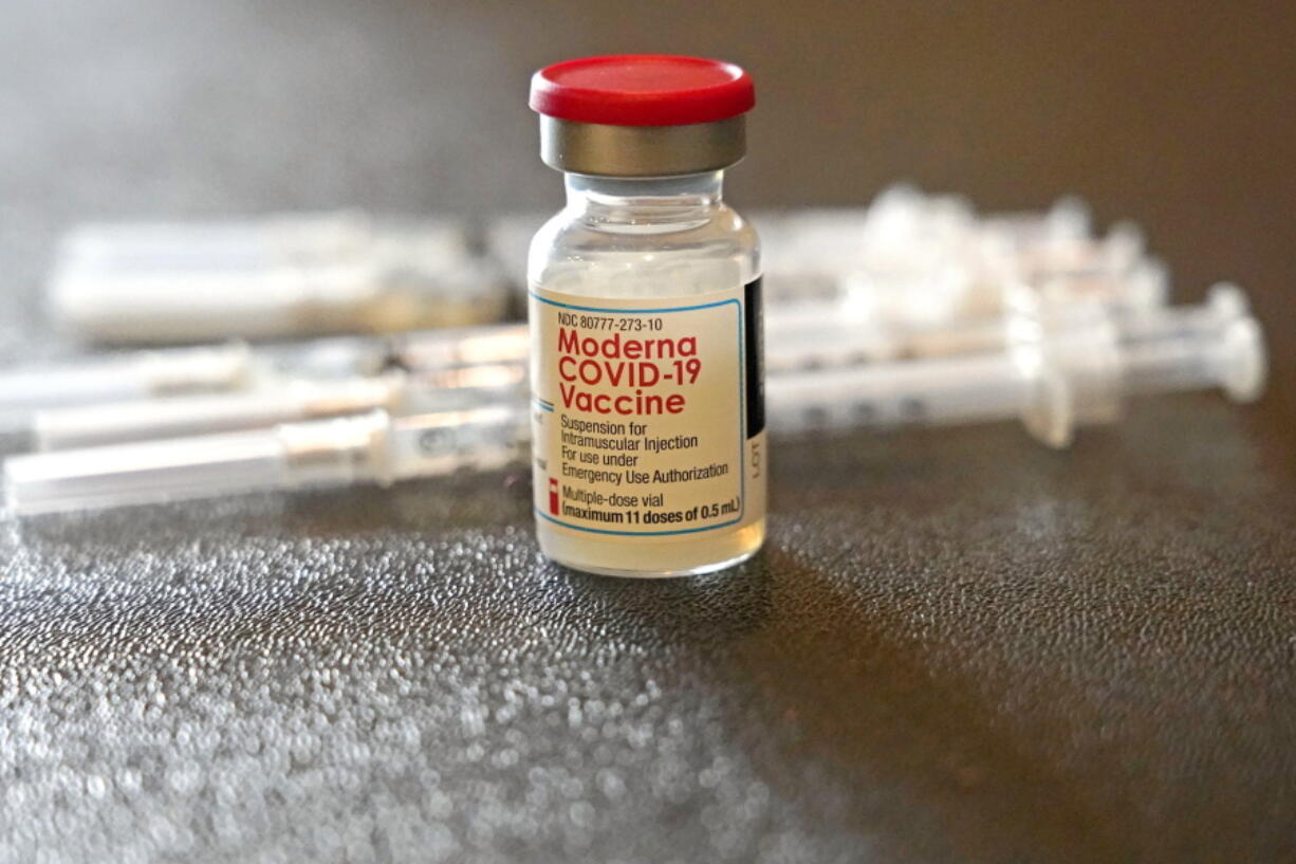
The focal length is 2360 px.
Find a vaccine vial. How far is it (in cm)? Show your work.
Position in the image: (644, 324)
Edge pixels: (641, 58), (648, 576)
Apparent size = sqrt((648 - 641)**2 + (576 - 58)**2) = 518 px
Physical size ~ 4.8 cm
Depth = focal length * physical size / apparent size = 2360 * 4.8 / 518 = 21.9 cm
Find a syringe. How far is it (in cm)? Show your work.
Position in the image: (495, 379)
Edge pixels: (33, 424), (1239, 307)
Apparent size = sqrt((1239 - 33)**2 + (424 - 307)**2) = 1212 px
Physical size ~ 13.8 cm
Depth = focal length * physical size / apparent size = 2360 * 13.8 / 1212 = 26.9 cm
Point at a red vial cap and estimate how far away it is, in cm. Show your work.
Position in the image: (642, 91)
Edge pixels: (533, 91), (753, 91)
Apparent size = 753 - 533 = 220 px
Physical size ~ 2.0 cm
Depth = focal length * physical size / apparent size = 2360 * 2.0 / 220 = 21.5 cm
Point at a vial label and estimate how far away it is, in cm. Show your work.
Position in the image: (649, 411)
Edge pixels: (629, 299), (670, 536)
Apparent size = sqrt((670 - 629)**2 + (536 - 299)**2) = 241 px
Physical size ~ 2.3 cm
Depth = focal length * physical size / apparent size = 2360 * 2.3 / 241 = 22.5 cm
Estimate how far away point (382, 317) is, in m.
0.312
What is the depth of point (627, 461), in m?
0.221
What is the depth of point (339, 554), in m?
0.242
